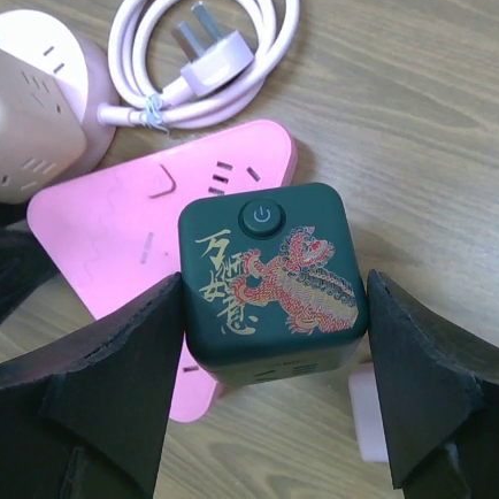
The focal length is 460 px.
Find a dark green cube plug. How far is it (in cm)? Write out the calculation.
Pixel: (276, 300)
Endpoints: (185, 297), (359, 273)
Apparent span = √((359 − 185)² + (297 − 273)²) = 176 px
True span ≈ 5.4 cm
Depth = focal length × true span ÷ apparent span = 460 × 5.4 ÷ 176 = 14.1 cm
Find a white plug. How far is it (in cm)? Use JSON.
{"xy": [4, 133], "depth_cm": 19.1}
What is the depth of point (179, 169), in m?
0.216
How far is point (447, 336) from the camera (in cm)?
9.2
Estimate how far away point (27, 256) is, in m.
0.223
